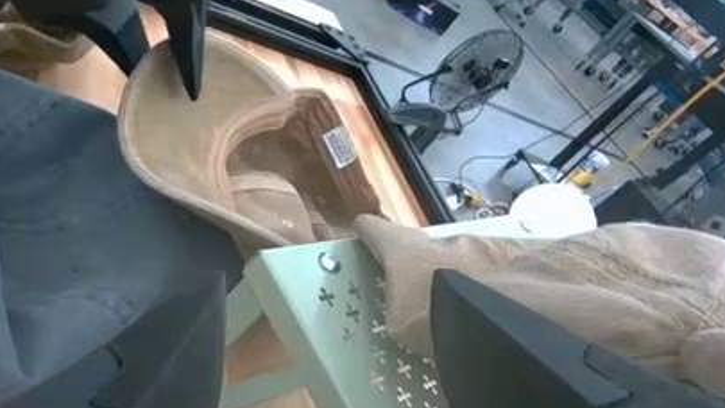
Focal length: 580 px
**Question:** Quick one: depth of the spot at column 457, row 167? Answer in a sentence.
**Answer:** Looking through the camera, the spot at column 457, row 167 is about 114.8 in away.

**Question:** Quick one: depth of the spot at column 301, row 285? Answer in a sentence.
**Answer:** Looking through the camera, the spot at column 301, row 285 is about 7.9 in away.

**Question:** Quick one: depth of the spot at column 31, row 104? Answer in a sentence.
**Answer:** Looking through the camera, the spot at column 31, row 104 is about 12.0 in away.

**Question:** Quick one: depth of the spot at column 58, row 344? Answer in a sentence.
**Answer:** Looking through the camera, the spot at column 58, row 344 is about 9.7 in away.

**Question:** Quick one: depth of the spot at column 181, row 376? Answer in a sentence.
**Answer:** Looking through the camera, the spot at column 181, row 376 is about 2.7 in away.

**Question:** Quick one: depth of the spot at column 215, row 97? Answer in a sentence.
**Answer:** Looking through the camera, the spot at column 215, row 97 is about 13.9 in away.

